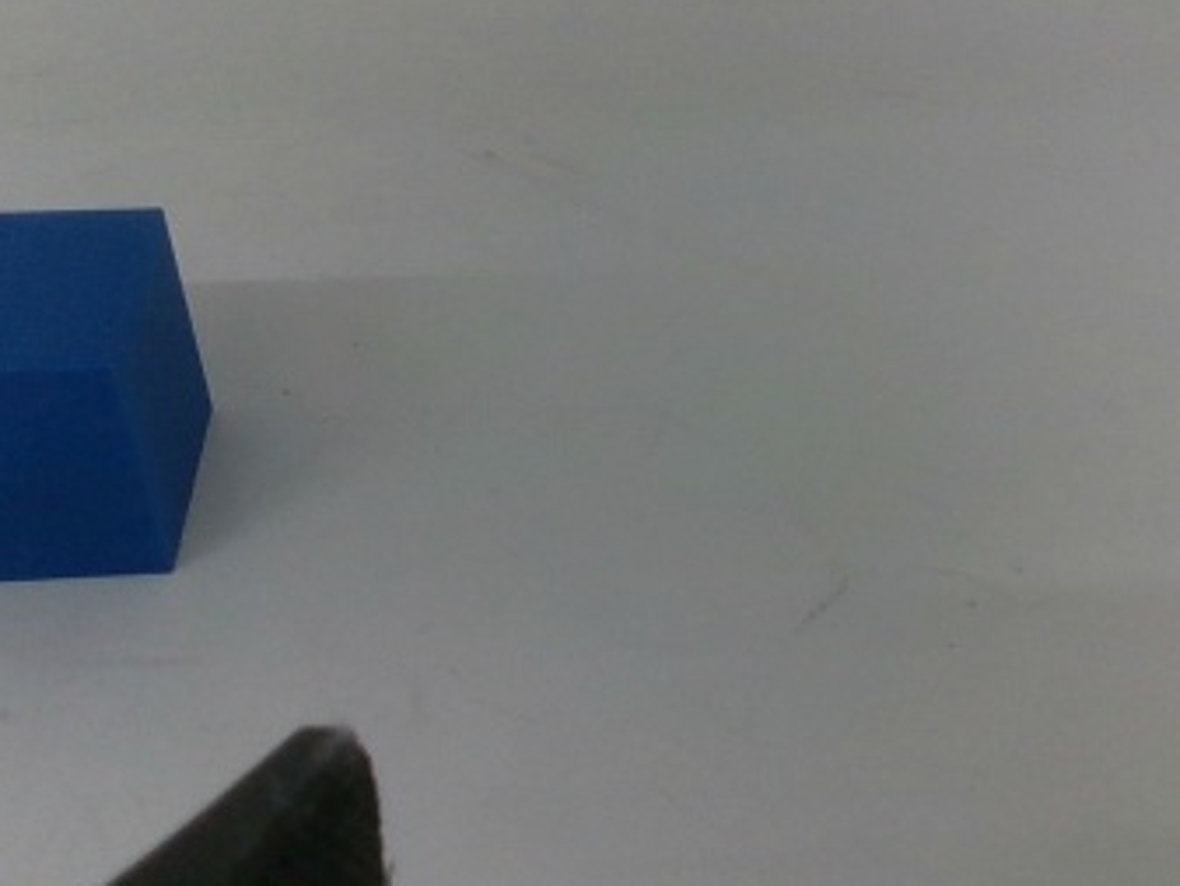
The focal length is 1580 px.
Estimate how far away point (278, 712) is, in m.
0.281
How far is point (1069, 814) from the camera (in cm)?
26.6
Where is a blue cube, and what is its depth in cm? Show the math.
Pixel: (19, 393)
Opposite edges: (1, 215), (17, 578)
Apparent span = √((17 − 1)² + (578 − 215)²) = 363 px
Real span ≈ 6.9 cm
Depth = focal length × real span ÷ apparent span = 1580 × 6.9 ÷ 363 = 30.0 cm
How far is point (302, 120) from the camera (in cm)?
44.0
